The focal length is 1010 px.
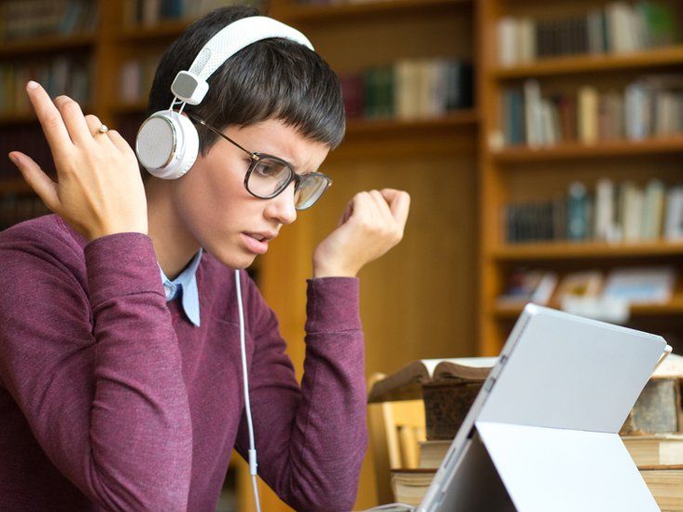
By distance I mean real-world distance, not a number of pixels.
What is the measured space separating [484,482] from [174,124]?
51 cm

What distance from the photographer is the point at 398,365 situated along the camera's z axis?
14.4 feet

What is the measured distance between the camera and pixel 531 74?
4042 millimetres

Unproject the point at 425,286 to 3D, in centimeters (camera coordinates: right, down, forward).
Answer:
(37, 13, 436)

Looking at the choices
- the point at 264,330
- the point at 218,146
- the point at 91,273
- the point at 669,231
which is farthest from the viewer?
the point at 669,231

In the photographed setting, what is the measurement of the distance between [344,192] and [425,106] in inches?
22.0

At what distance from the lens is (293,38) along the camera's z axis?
1.21 meters

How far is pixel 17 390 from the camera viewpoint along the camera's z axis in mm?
935

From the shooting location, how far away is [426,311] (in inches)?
171

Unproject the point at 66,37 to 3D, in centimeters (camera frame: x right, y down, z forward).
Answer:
(-129, -102, 475)

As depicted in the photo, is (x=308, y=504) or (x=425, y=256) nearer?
(x=308, y=504)

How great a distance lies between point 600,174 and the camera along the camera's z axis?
4.12 meters

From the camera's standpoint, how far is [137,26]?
15.3ft

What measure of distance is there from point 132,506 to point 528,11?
3.72m

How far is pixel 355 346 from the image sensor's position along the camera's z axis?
1.20 m

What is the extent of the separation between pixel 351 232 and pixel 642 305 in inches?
109

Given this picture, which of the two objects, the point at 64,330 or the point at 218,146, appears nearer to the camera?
the point at 64,330

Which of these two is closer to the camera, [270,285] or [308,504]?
[308,504]

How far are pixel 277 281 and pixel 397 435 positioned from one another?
276cm

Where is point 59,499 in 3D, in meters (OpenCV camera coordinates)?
(-0.28, 0.25, 1.02)

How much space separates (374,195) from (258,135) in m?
0.22

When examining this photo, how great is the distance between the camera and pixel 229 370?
4.25 ft

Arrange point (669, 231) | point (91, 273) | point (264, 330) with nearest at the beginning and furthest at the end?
point (91, 273) → point (264, 330) → point (669, 231)
